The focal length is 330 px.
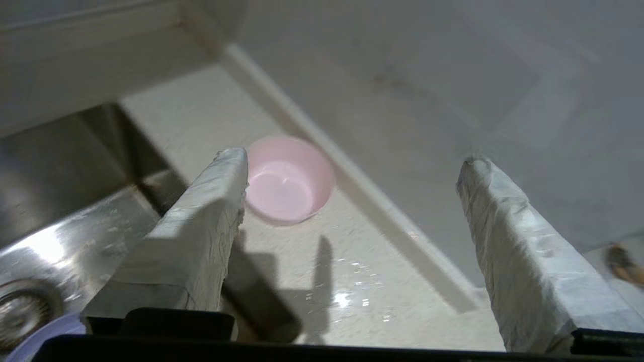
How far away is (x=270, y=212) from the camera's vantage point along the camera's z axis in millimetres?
433

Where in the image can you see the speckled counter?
(362, 261)

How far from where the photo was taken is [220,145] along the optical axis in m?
0.466

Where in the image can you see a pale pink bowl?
[292,181]
